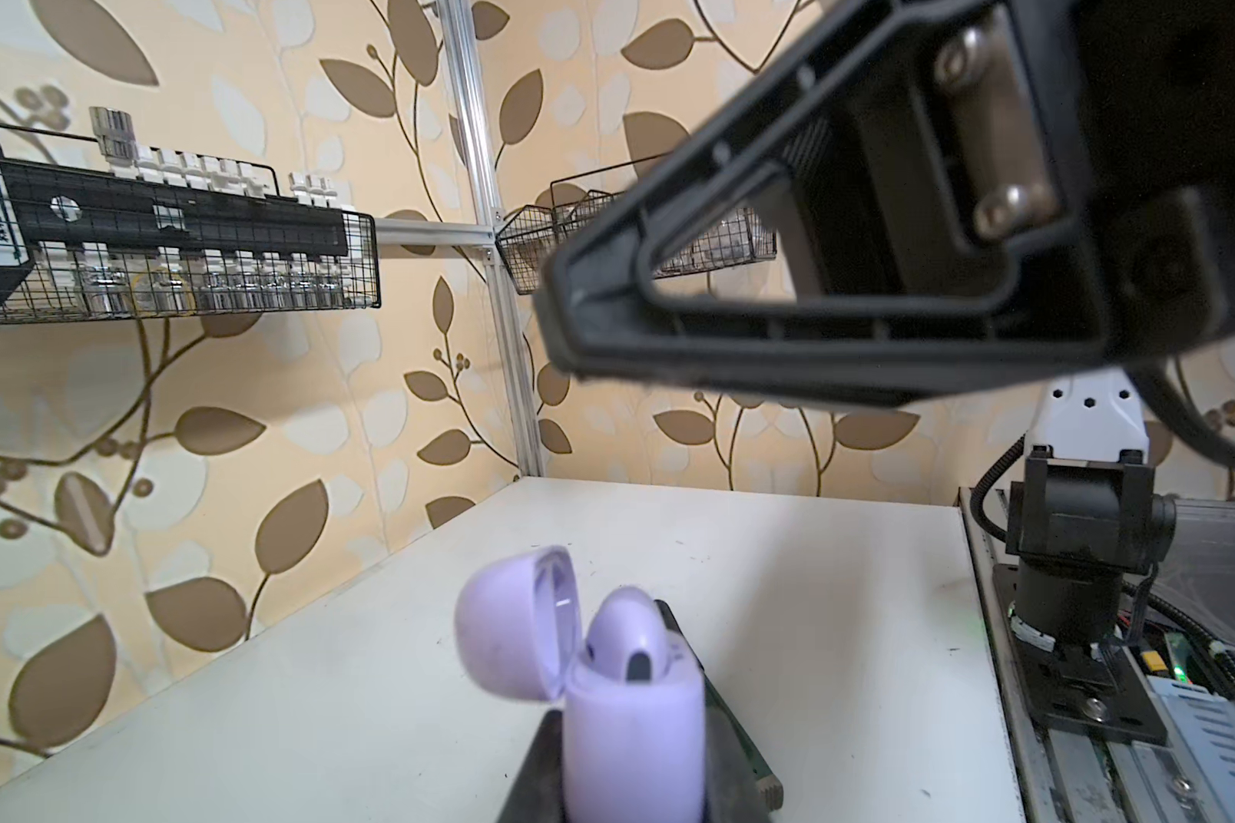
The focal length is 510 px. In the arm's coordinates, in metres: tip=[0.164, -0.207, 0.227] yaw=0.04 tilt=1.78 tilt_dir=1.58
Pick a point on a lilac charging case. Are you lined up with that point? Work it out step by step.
Lilac charging case: pixel (634, 745)
Where the gripper would land if lowered straight down: (631, 745)
Gap right in the picture ≈ 0.003 m
Gap up in the picture ≈ -0.025 m
Picture right, in the arm's axes = (cos(yaw), sin(yaw)) = (cos(0.04), sin(0.04)) = (0.999, 0.040)
Picture up, in the arm's axes = (-sin(yaw), cos(yaw)) = (-0.040, 0.999)
Move = gap right * picture right + gap up * picture up = 0.003 * (0.999, 0.040) + (-0.025) * (-0.040, 0.999) = (0.004, -0.025) m
Goal = tip + move = (0.164, -0.207) + (0.004, -0.025) = (0.168, -0.232) m
Length of the move = sqrt(0.004^2 + (-0.025)^2) = 0.025 m
Lined up (within 0.02 m)? 0.025 >= 0.02, so no
